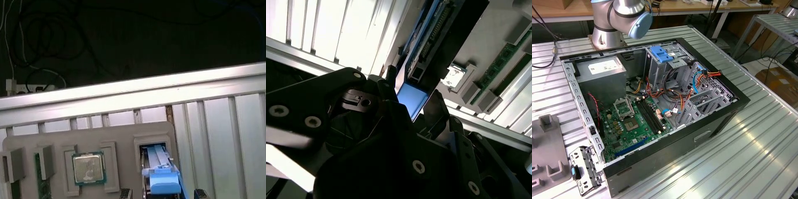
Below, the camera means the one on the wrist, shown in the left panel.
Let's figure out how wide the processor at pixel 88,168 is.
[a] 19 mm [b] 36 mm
b
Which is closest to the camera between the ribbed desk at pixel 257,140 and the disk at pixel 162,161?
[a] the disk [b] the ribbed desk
a
